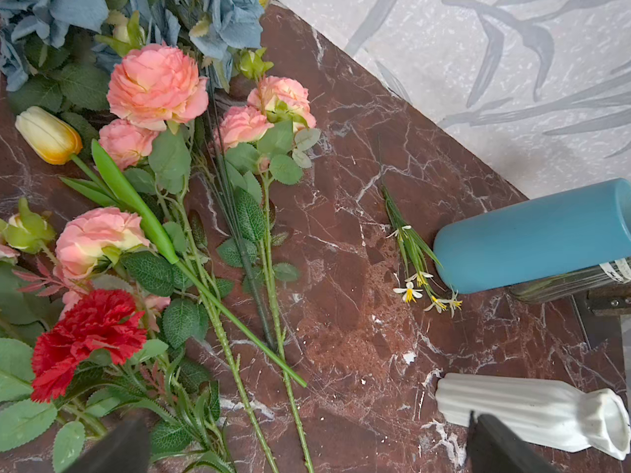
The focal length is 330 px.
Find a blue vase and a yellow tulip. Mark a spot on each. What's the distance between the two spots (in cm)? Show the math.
Blue vase: at (575, 229), depth ≈ 33.8 cm
Yellow tulip: at (55, 140), depth ≈ 26.4 cm
Gap in the image plane ≈ 47.9 cm
Depth gap = 33.8 - 26.4 = 7.4 cm
Total distance = √(gap in the image plane² + depth gap²) = √(47.9² + 7.4²) = 48.5 cm
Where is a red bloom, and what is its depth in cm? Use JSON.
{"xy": [101, 322], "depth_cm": 21.4}
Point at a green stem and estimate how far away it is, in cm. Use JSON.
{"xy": [266, 243], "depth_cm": 35.8}
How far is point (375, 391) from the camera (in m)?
0.396
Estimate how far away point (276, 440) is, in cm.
33.1
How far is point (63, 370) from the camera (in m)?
0.198
